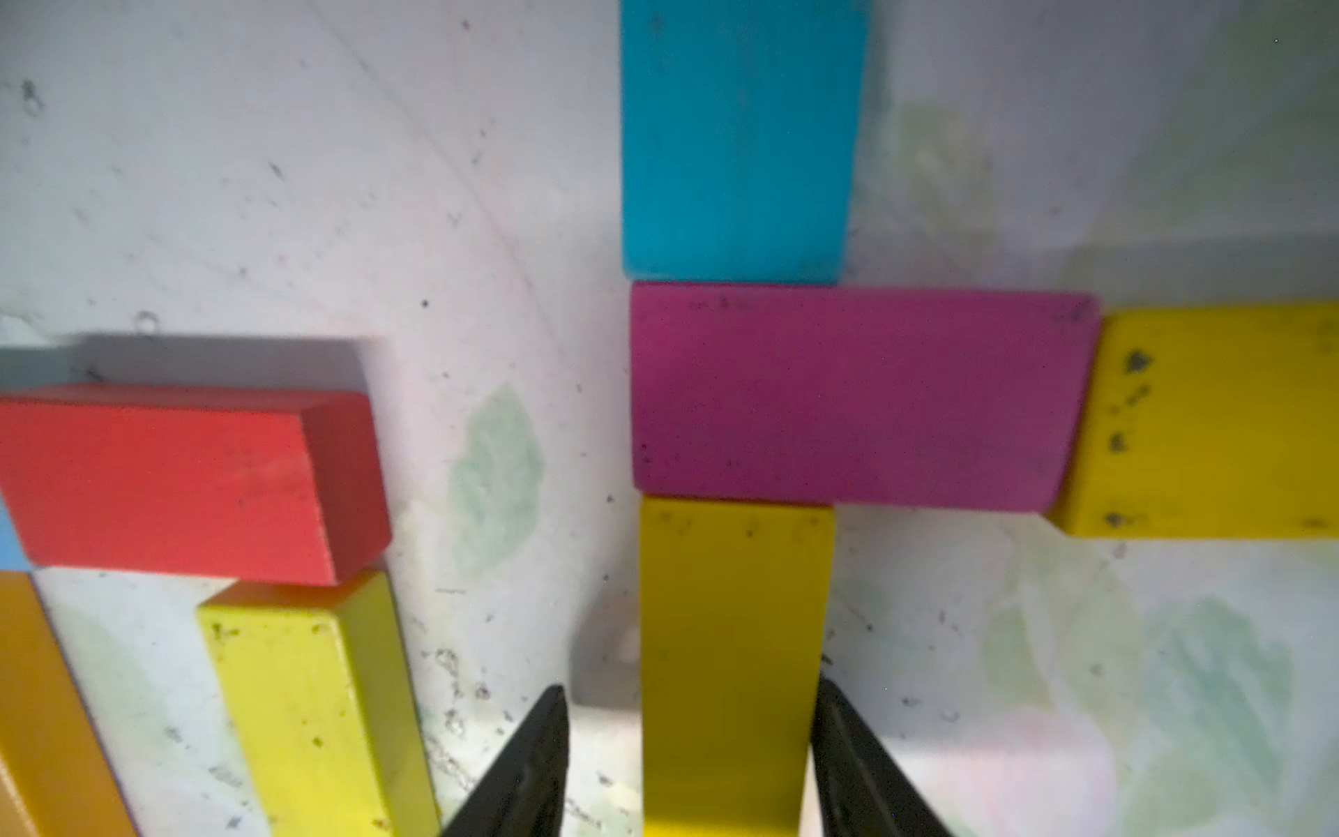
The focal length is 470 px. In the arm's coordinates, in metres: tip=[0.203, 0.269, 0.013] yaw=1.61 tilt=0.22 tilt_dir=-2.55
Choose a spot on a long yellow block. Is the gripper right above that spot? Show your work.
Long yellow block: at (736, 638)
Going straight down, the gripper lands at: (675, 697)
Error right in the image ~ 0.011 m
Error up in the image ~ 0.024 m
Image right, in the arm's axes = (cos(yaw), sin(yaw)) = (cos(1.61), sin(1.61)) = (-0.039, 0.999)
Image up, in the arm's axes = (-sin(yaw), cos(yaw)) = (-0.999, -0.039)
Move = error right * image right + error up * image up = 0.011 * (-0.039, 0.999) + 0.024 * (-0.999, -0.039) = (-0.024, 0.010) m
New position = tip + move = (0.203, 0.269) + (-0.024, 0.010) = (0.179, 0.279) m
Length of the move = sqrt((-0.024)**2 + 0.010**2) = 0.026 m
Lined up (within 0.02 m)? 0.026 >= 0.02, so no
